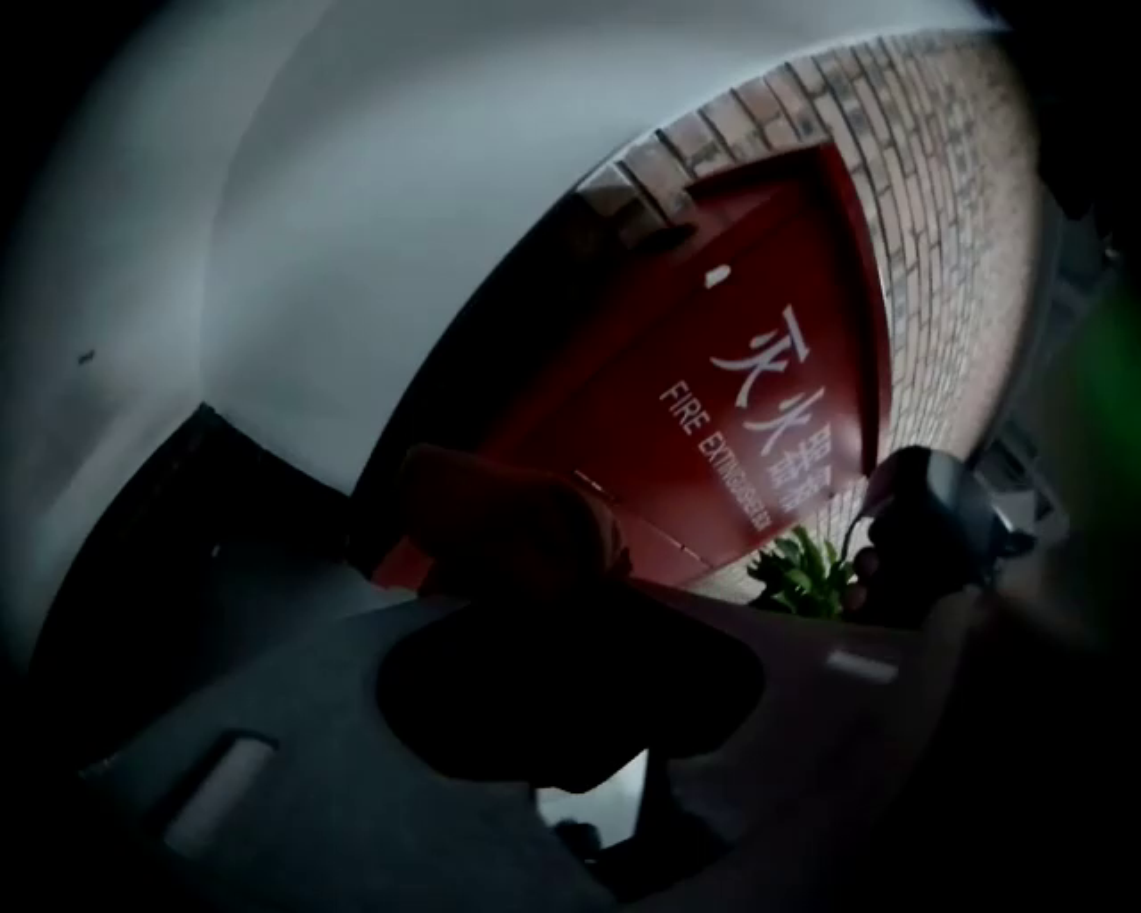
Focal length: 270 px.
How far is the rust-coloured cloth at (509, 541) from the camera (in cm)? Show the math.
True span ≈ 4.7 cm
Endpoints: (497, 598), (525, 469)
Span in the image = √((525 - 497)² + (598 - 469)²) = 132 px
Depth = focal length × true span / span in the image = 270 × 4.7 / 132 = 9.6 cm
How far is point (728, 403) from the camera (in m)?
0.157
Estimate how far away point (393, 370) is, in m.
0.153
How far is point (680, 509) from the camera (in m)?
0.223
